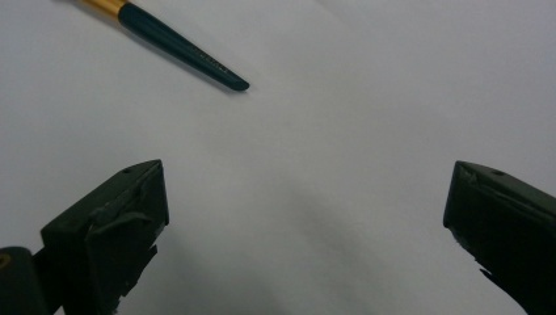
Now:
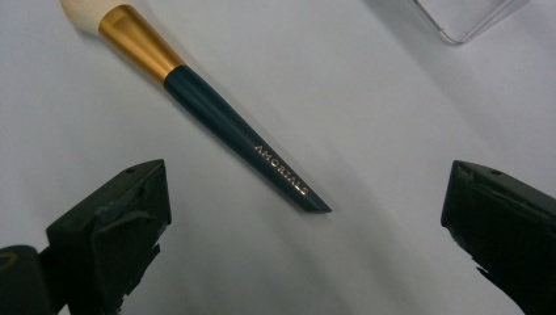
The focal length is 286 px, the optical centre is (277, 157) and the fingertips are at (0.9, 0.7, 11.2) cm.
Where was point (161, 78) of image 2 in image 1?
[115, 13]
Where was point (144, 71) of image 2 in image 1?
[101, 11]
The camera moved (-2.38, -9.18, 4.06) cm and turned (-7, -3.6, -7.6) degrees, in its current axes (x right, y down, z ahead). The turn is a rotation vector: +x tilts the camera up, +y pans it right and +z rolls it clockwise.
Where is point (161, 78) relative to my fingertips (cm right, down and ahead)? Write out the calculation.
In image 1: (115, 13)
Lens distortion: small
Corrected for the turn = (115, 13) rotated by (7, 3.6, 7.6) degrees = (150, -49)
Disparity in y = -49 - 78 = -127 px
Pixels from centre = -49 - 157 = -206 px
Depth = (focal length * move down - pixels from centre * move ahead) / disparity = (286 * (-9.18) - (-206) * 4.06) / (-127) = (-2625.48 - (-836.36)) / (-127) = -1789.12 / (-127) = 14.1 cm
Right of the camera = (x - centre x) * depth / focal length = (161 - 277) * 14.1 / 286 = -5.7 cm
Down from the camera = (y - centre y) * depth / focal length = (78 - 157) * 14.1 / 286 = -3.9 cm
From the fingertips = (right, down, depth) - fingertips = (-5.7, -3.9, 14.1) - (0.9, 0.7, 11.2) = (-6.6, -4.6, 2.9) cm
Would closing now pinch that exact spot? no
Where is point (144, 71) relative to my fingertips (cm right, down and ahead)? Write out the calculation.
In image 1: (101, 11)
Lens distortion: small
Corrected for the turn = (101, 11) rotated by (7, 3.6, 7.6) degrees = (136, -52)
Disparity in y = -52 - 71 = -123 px
Pixels from centre = -52 - 157 = -209 px
Depth = (focal length * move down - pixels from centre * move ahead) / disparity = (286 * (-9.18) - (-209) * 4.06) / (-123) = (-2625.48 - (-848.54)) / (-123) = -1776.94 / (-123) = 14.4 cm
Right of the camera = (x - centre x) * depth / focal length = (144 - 277) * 14.4 / 286 = -6.7 cm
Down from the camera = (y - centre y) * depth / focal length = (71 - 157) * 14.4 / 286 = -4.3 cm
From the fingertips = (right, down, depth) - fingertips = (-6.7, -4.3, 14.4) - (0.9, 0.7, 11.2) = (-7.6, -5.0, 3.2) cm
Would closing now pinch that exact spot? no
